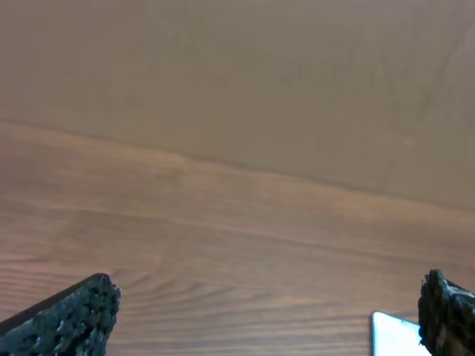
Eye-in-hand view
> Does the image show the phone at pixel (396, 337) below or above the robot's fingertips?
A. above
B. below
B. below
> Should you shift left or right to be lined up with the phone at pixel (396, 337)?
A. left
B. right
B. right
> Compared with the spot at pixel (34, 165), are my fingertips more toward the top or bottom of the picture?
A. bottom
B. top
A. bottom
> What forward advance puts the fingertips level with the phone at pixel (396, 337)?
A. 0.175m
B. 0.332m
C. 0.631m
A. 0.175m
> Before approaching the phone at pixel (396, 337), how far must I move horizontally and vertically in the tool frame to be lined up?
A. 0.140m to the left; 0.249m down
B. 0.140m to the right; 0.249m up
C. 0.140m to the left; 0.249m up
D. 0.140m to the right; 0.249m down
D. 0.140m to the right; 0.249m down
